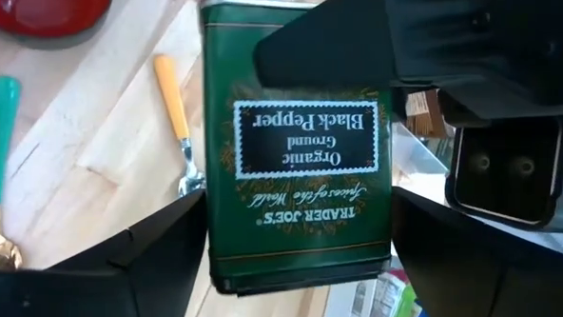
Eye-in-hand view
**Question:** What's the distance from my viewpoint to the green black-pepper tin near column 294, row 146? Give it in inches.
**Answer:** 3.4

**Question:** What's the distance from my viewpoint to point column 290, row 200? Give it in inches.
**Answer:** 3.5

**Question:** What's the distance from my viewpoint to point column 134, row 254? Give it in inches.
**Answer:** 2.4

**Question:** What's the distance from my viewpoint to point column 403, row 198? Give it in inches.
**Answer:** 3.8

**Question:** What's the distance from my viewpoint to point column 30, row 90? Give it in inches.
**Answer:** 10.8

